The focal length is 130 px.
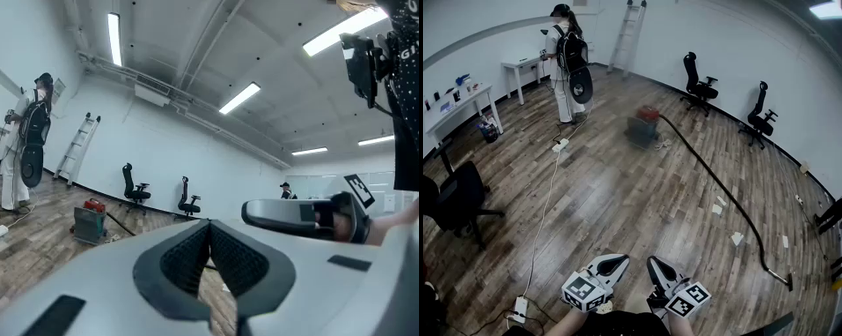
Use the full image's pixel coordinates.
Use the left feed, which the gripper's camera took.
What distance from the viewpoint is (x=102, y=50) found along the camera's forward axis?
200.6cm

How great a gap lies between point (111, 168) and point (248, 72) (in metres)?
4.32

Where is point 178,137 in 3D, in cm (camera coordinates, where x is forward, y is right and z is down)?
(398.2, -97.2, -91.8)

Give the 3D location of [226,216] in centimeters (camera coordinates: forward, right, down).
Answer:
(465.3, 60.6, 173.7)

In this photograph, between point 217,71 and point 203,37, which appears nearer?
point 203,37

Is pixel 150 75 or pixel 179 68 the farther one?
pixel 150 75

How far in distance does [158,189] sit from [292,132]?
16.745 feet

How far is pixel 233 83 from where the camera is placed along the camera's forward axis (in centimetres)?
306.7

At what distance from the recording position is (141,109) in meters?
3.48

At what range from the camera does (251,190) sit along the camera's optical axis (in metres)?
5.16

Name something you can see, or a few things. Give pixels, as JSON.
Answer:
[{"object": "vacuum cleaner", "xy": [89, 222]}]

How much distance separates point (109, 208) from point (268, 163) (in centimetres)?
589.6

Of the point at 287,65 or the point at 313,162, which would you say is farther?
the point at 313,162

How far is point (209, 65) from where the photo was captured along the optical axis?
2638 mm

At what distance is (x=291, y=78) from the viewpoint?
241.5 centimetres

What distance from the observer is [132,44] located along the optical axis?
2.08 m

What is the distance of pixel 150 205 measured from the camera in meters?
3.61

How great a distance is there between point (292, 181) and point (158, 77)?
21.256 feet
